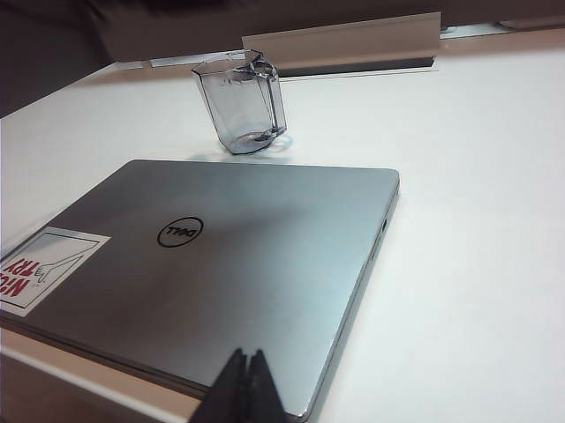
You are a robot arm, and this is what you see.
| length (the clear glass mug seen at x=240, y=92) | 0.118 meters |
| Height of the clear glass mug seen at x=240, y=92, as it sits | 0.099 meters |
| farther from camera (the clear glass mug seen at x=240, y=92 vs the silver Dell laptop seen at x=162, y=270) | the clear glass mug |
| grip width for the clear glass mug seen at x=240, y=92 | 0.083 meters |
